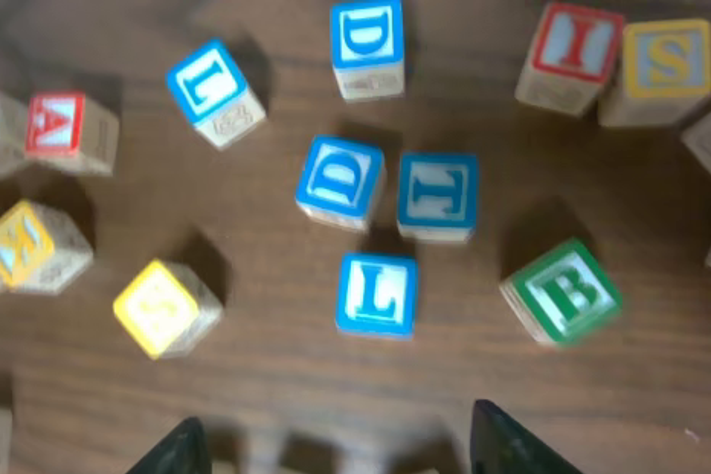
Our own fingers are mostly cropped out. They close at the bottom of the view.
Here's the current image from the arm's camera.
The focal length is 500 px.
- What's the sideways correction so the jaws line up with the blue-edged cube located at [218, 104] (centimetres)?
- Centering the tool tip on the blue-edged cube located at [218, 104] calls for a sideways translation of 5 centimetres to the left.
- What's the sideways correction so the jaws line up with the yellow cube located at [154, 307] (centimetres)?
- Centering the tool tip on the yellow cube located at [154, 307] calls for a sideways translation of 7 centimetres to the left.
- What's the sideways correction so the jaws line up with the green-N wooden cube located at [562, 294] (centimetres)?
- Centering the tool tip on the green-N wooden cube located at [562, 294] calls for a sideways translation of 9 centimetres to the right.
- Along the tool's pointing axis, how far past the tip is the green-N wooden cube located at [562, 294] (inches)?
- Moving straight along its axis, the tool tip reaches the level of the green-N wooden cube located at [562, 294] after 4 inches.
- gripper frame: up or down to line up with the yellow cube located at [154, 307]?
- For pointing at the yellow cube located at [154, 307], the required vertical shift in the gripper's own frame is down.
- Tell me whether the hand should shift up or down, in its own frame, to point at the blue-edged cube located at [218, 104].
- For pointing at the blue-edged cube located at [218, 104], the required vertical shift in gripper coordinates is up.
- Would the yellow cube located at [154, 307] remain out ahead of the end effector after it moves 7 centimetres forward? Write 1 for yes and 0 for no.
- 1
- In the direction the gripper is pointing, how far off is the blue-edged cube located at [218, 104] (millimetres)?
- The blue-edged cube located at [218, 104] lies ahead of the gripper tips, along the gripper axis, by 156 millimetres.
